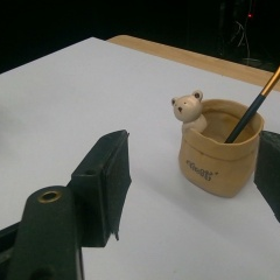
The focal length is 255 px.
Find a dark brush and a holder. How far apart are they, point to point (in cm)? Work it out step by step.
Dark brush: pixel (257, 100), depth ≈ 24.3 cm
Holder: pixel (219, 154), depth ≈ 22.8 cm
Difference in the image plane ≈ 6.4 cm
Depth difference = 24.3 - 22.8 = 1.5 cm
Straight-line distance = sqrt(difference in the image plane^2 + depth difference^2) = sqrt(6.4^2 + 1.5^2) = 6.6 cm
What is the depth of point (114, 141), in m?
0.091
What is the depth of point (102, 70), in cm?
52.4
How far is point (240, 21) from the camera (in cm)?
186.4
